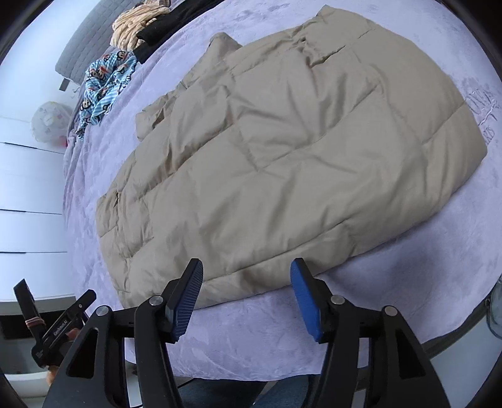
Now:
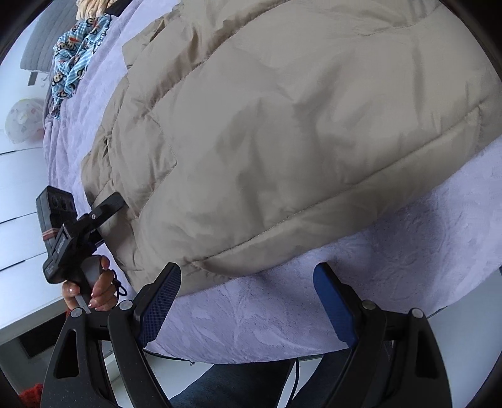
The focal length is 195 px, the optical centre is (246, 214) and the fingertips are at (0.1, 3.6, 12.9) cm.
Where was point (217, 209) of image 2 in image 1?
[165, 269]
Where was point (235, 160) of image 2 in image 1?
[173, 249]
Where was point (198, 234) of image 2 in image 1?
[158, 280]
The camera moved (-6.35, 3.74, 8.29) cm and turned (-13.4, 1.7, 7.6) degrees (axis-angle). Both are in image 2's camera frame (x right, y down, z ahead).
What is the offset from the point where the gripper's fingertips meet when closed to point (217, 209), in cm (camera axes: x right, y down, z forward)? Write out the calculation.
Same point in image 1: (165, 269)
Lens distortion: too large to triangulate
Estimated depth ≈ 12.5 cm
Right of the camera = (x − centre x) × depth ÷ focal length = (217 − 246) × 12.5 ÷ 195 = -1.9 cm
Down from the camera = (y − centre y) × depth ÷ focal length = (209 − 214) × 12.5 ÷ 195 = -0.3 cm
From the fingertips = (right, down, depth) − fingertips = (-1.9, -0.3, 12.5) − (0.1, 3.6, 12.9) = (-2.0, -3.9, -0.4) cm
Would the fingertips close on that exact spot? no
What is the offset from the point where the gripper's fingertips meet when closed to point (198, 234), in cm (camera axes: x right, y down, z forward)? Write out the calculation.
Same point in image 1: (158, 280)
Lens distortion: too large to triangulate
Estimated depth ≈ 14.3 cm
Right of the camera = (x − centre x) × depth ÷ focal length = (198 − 246) × 14.3 ÷ 195 = -3.5 cm
Down from the camera = (y − centre y) × depth ÷ focal length = (234 − 214) × 14.3 ÷ 195 = 1.5 cm
From the fingertips = (right, down, depth) − fingertips = (-3.5, 1.5, 14.3) − (0.1, 3.6, 12.9) = (-3.6, -2.1, 1.4) cm
Would the fingertips close on that exact spot? no
